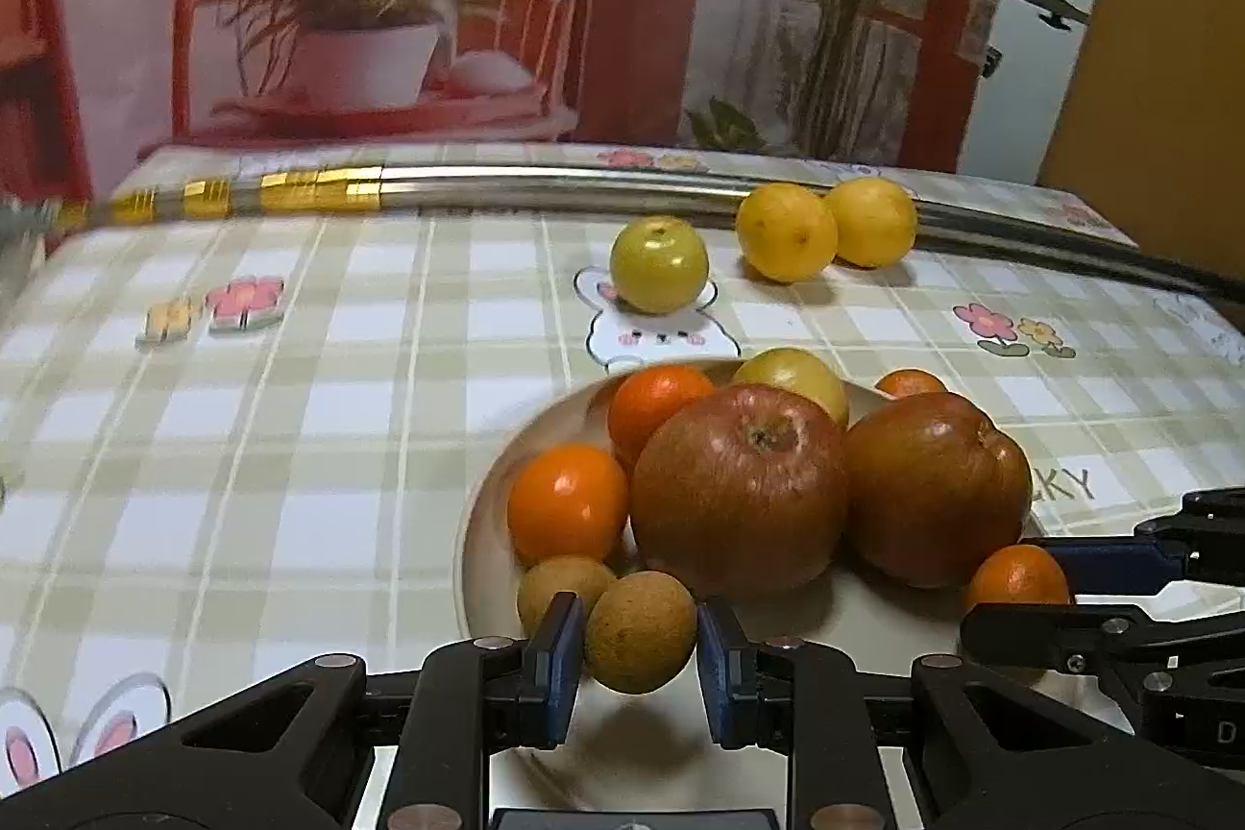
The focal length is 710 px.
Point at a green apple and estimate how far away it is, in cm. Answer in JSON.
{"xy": [656, 254], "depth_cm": 31.5}
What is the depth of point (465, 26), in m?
0.602
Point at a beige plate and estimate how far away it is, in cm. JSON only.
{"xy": [635, 752], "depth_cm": 17.1}
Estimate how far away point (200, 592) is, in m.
0.190
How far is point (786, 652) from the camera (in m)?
0.105
